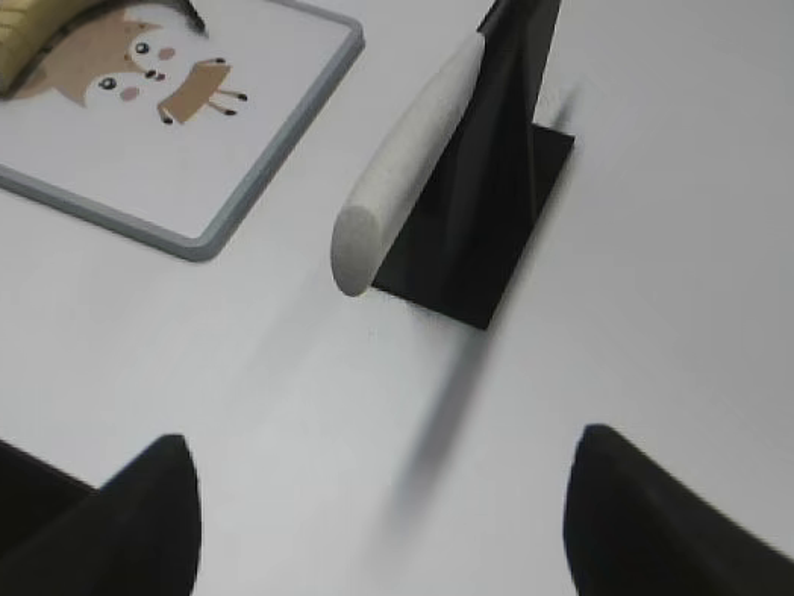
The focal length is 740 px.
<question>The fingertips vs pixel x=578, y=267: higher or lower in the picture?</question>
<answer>Lower.</answer>
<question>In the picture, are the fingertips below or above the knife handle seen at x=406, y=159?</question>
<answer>Below.</answer>
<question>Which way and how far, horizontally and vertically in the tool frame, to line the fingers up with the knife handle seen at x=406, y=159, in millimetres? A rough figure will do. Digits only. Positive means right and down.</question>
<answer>[10, -20]</answer>
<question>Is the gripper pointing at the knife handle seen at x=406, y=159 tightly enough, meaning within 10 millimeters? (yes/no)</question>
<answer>No.</answer>
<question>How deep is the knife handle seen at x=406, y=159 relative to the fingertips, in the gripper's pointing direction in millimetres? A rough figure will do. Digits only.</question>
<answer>170</answer>
